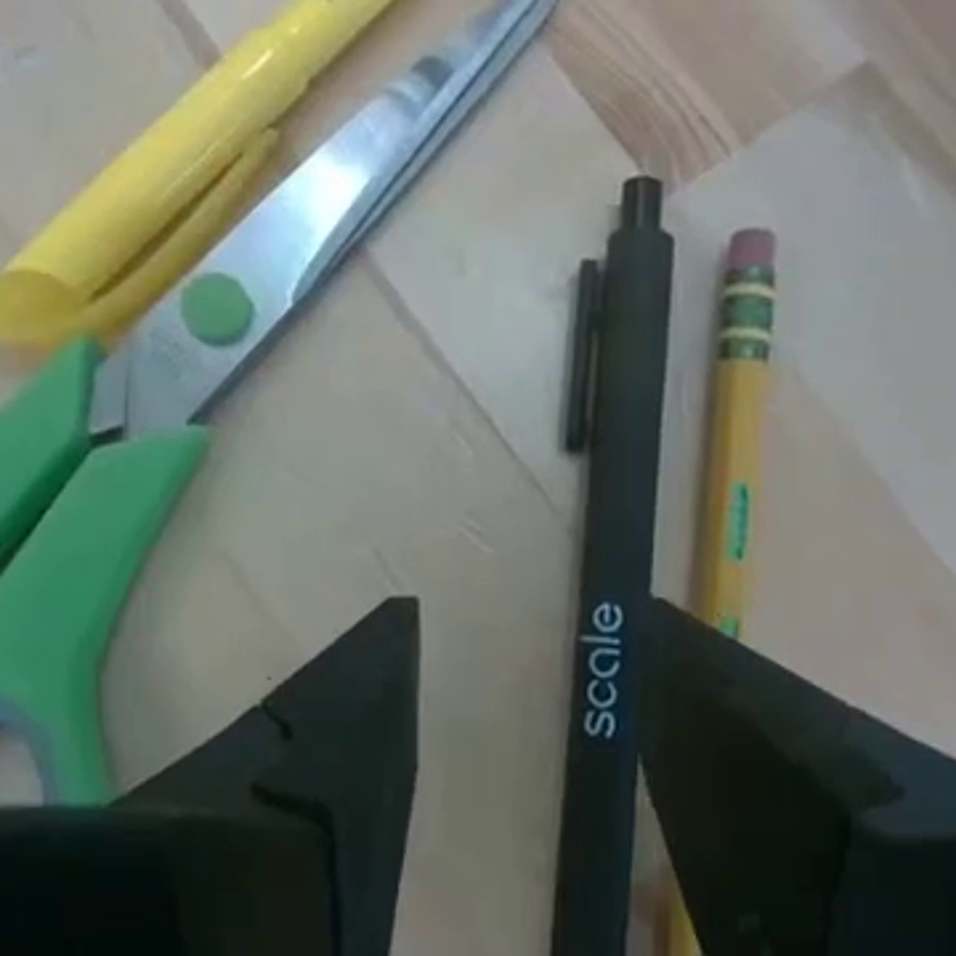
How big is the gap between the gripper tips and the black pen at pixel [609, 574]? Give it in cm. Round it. 2
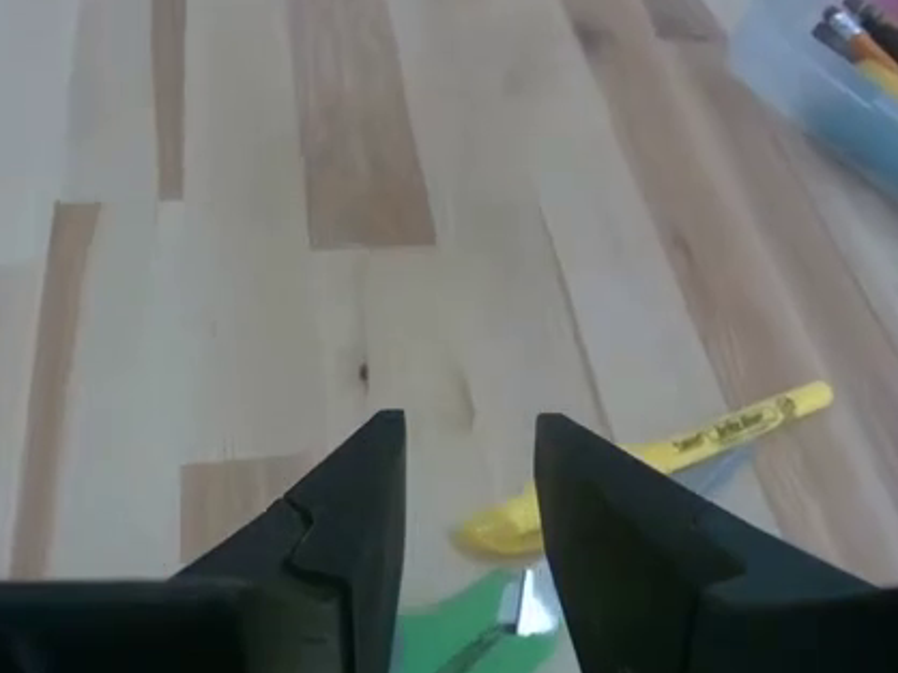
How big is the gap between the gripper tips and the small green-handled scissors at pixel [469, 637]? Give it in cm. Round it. 10
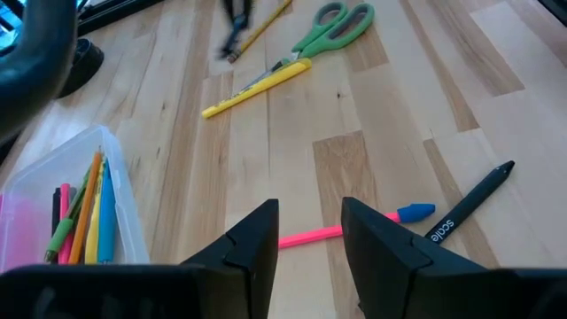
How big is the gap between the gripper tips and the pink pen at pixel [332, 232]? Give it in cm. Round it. 11
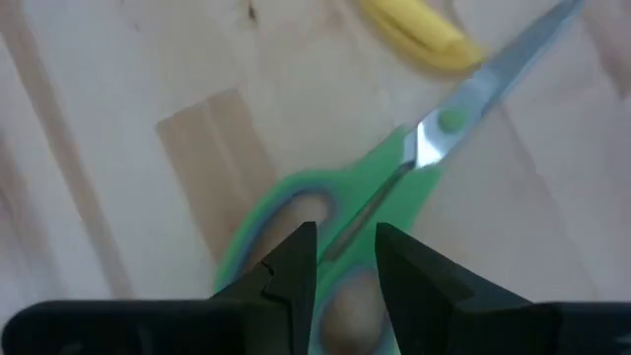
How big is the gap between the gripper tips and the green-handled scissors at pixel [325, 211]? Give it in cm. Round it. 2
